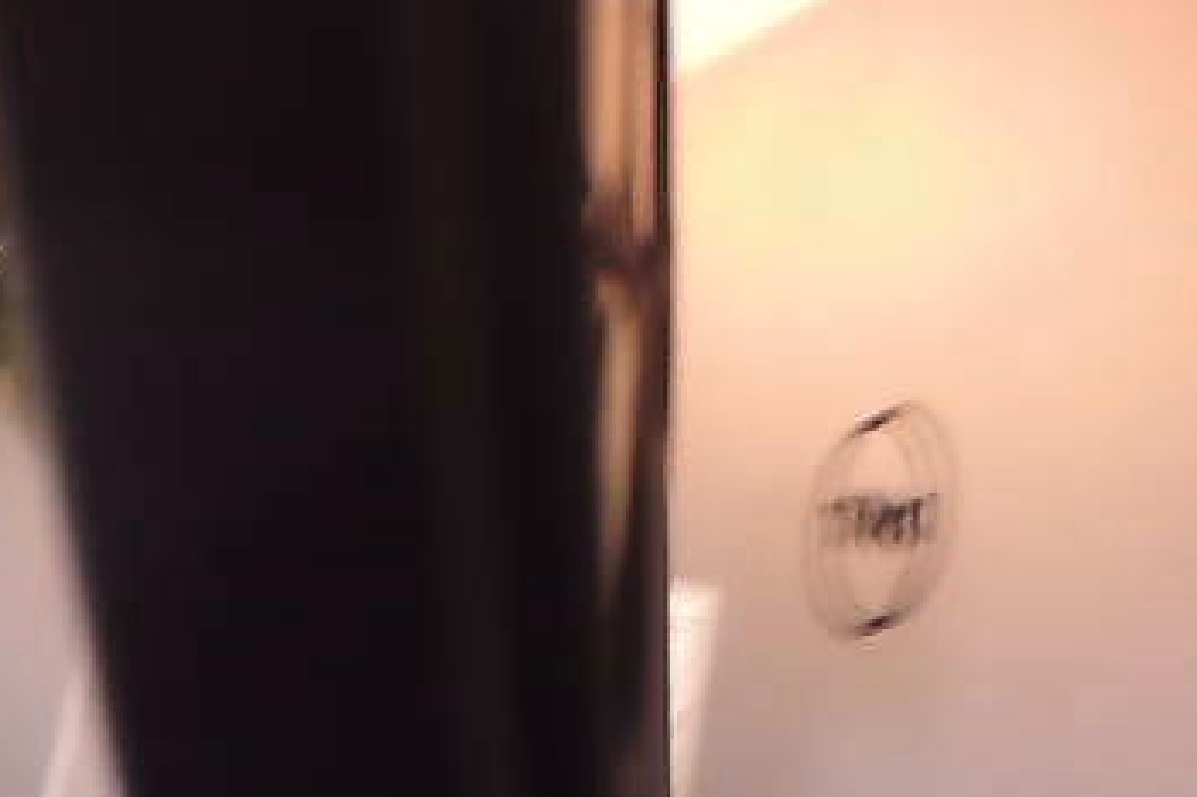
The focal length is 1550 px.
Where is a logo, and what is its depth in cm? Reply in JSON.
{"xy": [877, 538], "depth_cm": 27.8}
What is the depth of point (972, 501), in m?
0.254
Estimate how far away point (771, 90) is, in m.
0.362
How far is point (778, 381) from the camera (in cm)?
32.6
